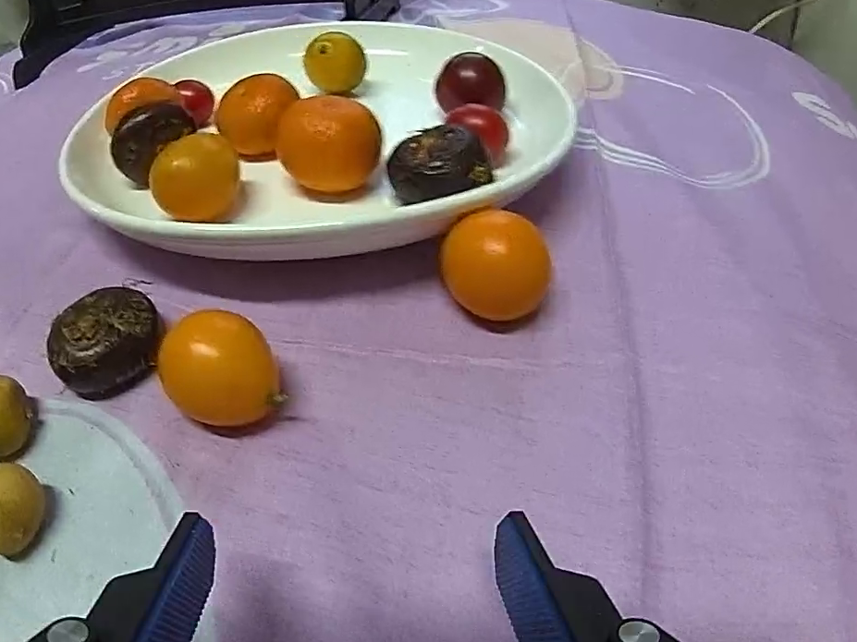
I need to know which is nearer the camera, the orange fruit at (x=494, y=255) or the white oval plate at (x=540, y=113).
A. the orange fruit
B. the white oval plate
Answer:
A
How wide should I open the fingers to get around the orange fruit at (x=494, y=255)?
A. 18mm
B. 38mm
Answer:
B
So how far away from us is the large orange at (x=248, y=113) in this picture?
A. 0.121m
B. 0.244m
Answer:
B
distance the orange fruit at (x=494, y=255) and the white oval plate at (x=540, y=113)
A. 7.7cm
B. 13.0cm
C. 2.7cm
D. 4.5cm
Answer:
B
